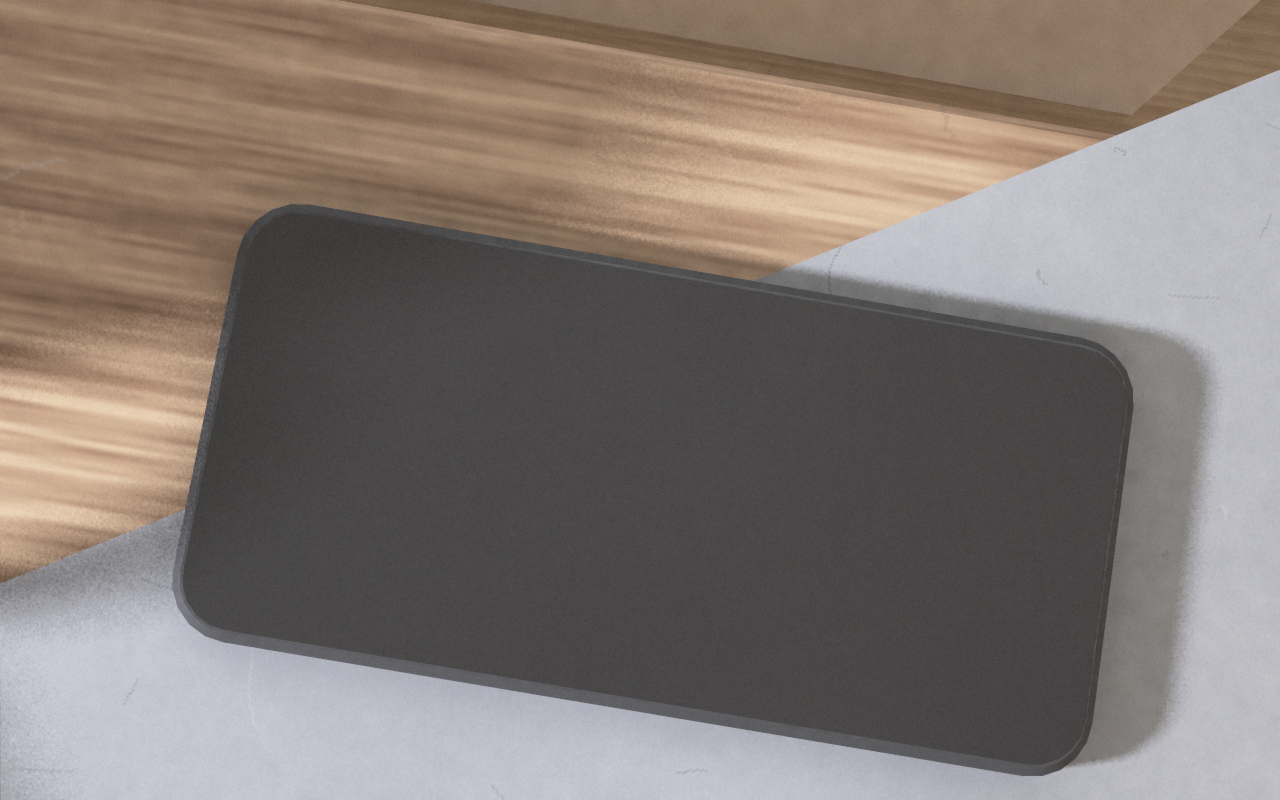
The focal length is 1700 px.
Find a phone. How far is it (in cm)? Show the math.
Pixel: (657, 491)
Edge pixels: (205, 413), (1112, 565)
Apparent size = √((1112 - 205)² + (565 - 413)²) = 920 px
Actual size ≈ 14.8 cm
Distance from the camera = focal length × actual size / apparent size = 1700 × 14.8 / 920 = 27.3 cm
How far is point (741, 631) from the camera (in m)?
0.269
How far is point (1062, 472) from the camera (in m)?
0.275
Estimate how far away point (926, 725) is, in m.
0.269
